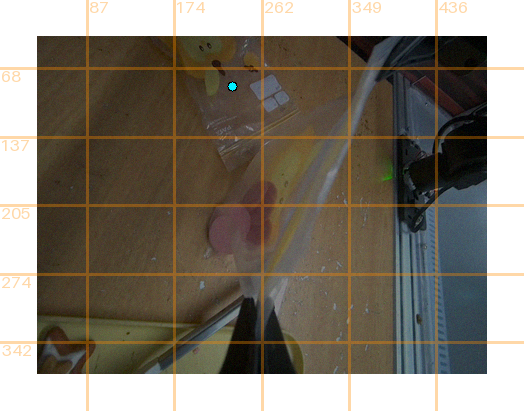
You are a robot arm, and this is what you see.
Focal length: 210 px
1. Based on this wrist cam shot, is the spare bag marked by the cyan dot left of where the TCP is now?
yes
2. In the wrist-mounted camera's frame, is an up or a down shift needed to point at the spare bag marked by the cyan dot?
up
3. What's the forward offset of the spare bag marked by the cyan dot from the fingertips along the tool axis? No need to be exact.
11 in
